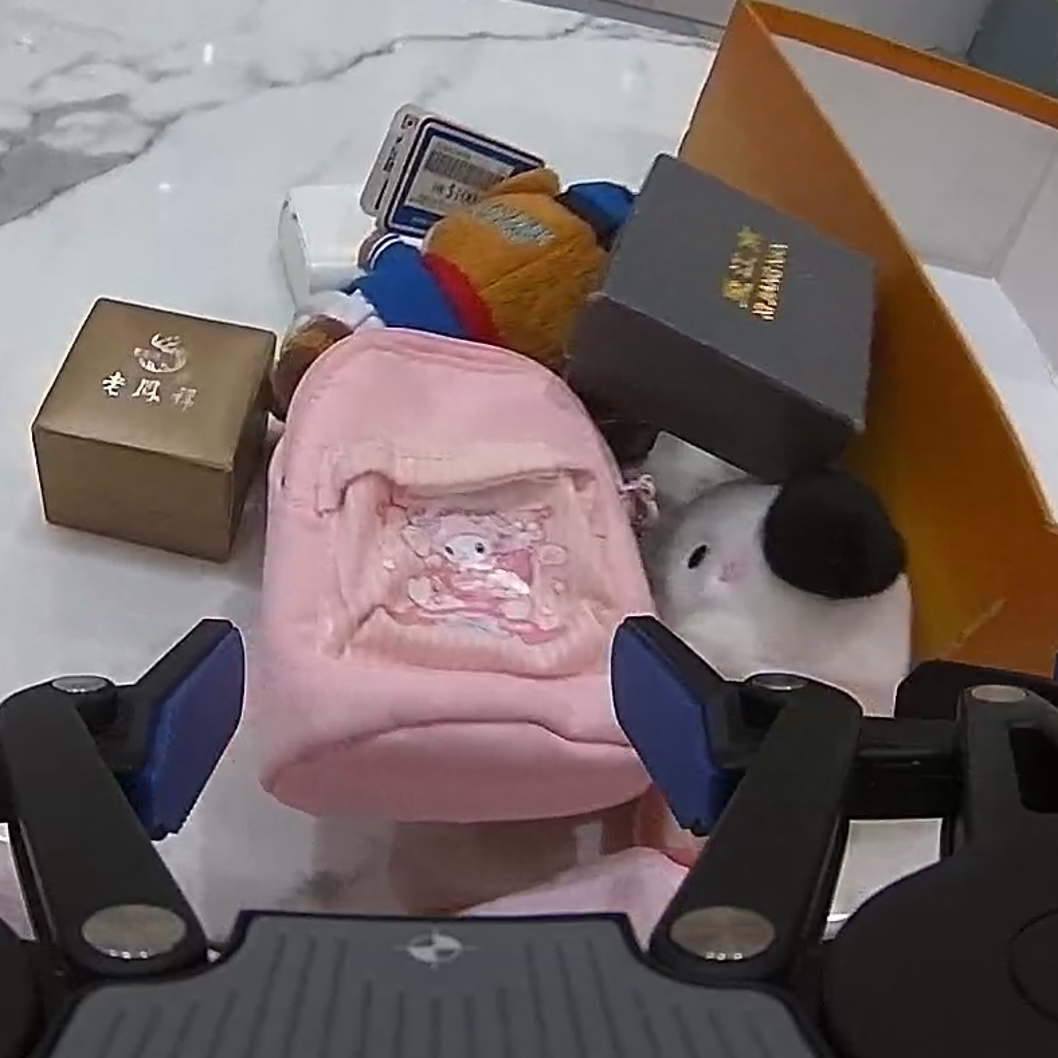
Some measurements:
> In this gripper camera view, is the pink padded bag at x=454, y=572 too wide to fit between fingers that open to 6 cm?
yes
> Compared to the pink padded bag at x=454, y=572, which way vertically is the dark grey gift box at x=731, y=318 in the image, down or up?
up
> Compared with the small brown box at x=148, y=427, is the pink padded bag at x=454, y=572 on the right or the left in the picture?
right
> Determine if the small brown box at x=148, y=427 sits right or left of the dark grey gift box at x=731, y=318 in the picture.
left
